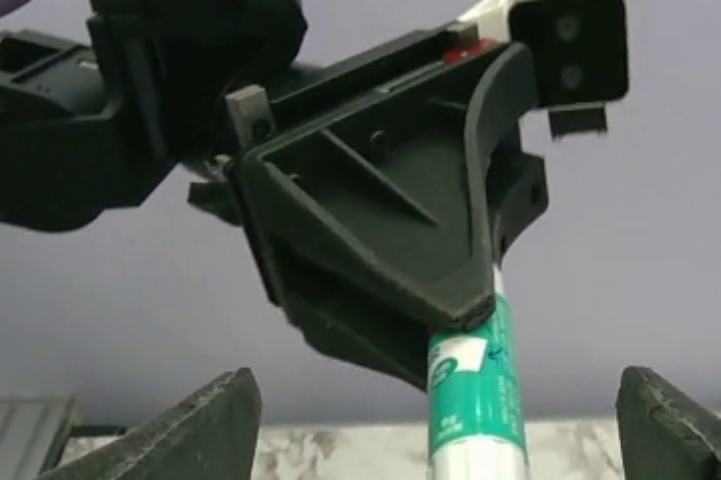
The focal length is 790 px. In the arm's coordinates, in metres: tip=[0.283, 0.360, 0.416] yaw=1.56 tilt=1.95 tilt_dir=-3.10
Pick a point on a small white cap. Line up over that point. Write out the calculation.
Small white cap: pixel (481, 478)
Going straight down, the gripper lands at: (433, 401)
Gap right in the picture ~ 0.009 m
Gap up in the picture ~ -0.019 m
Picture right, in the arm's axes = (cos(yaw), sin(yaw)) = (cos(1.56), sin(1.56)) = (0.011, 1.000)
Picture up, in the arm's axes = (-sin(yaw), cos(yaw)) = (-1.000, 0.011)
Move = gap right * picture right + gap up * picture up = 0.009 * (0.011, 1.000) + (-0.019) * (-1.000, 0.011) = (0.019, 0.009) m
Goal = tip + move = (0.283, 0.360) + (0.019, 0.009) = (0.302, 0.369) m
Distance to move = sqrt(0.019**2 + 0.009**2) = 0.021 m
Lined up already (within 0.02 m)? 0.021 >= 0.02, so no
